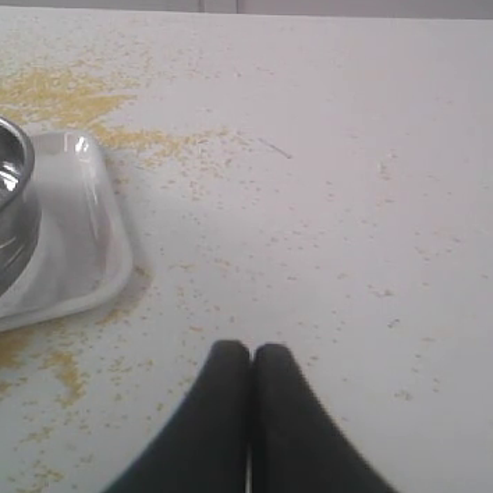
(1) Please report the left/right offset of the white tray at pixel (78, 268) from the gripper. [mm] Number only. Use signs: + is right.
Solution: -95
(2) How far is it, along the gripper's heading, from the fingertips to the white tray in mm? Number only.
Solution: 256
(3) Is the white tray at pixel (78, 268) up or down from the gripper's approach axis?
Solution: down
